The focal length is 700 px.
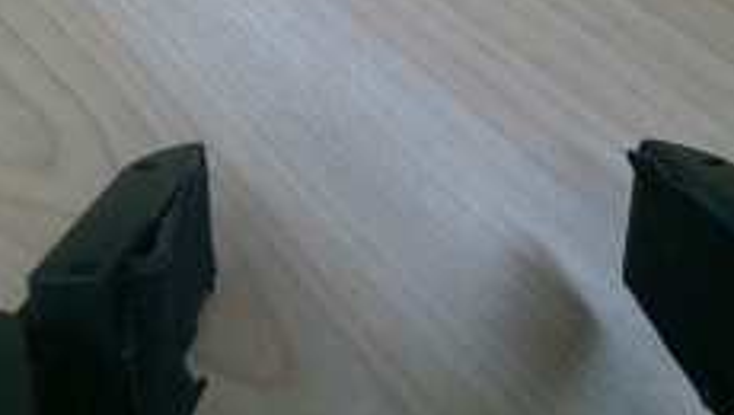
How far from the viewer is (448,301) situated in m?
0.114

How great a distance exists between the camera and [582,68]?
13.2 centimetres

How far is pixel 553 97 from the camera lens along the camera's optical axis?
0.129 m

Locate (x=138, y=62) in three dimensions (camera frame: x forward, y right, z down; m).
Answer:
(0.118, -0.040, -0.025)

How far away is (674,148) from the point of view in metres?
0.091

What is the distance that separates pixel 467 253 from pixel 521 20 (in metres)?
0.049

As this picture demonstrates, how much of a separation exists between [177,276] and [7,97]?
0.060 m

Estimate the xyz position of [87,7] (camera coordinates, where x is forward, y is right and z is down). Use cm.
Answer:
(12.0, -5.0, -3.6)

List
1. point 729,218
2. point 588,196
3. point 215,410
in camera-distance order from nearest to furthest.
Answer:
point 729,218 → point 215,410 → point 588,196

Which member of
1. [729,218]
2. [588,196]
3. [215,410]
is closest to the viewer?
[729,218]

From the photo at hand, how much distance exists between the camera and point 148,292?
0.228ft

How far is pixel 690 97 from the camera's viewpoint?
0.134m

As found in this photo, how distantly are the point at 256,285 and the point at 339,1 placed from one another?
5.6 centimetres

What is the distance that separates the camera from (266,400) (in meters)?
0.105

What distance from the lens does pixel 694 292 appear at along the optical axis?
8.2 centimetres

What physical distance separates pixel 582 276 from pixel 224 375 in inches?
2.38

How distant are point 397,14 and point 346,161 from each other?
0.032 metres

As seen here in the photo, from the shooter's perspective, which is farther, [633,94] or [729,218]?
[633,94]

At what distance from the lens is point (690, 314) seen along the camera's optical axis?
0.083m

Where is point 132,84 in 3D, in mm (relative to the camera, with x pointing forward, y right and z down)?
(117, -40, -21)

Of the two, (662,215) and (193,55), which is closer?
(662,215)

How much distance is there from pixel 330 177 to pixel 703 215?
0.059m
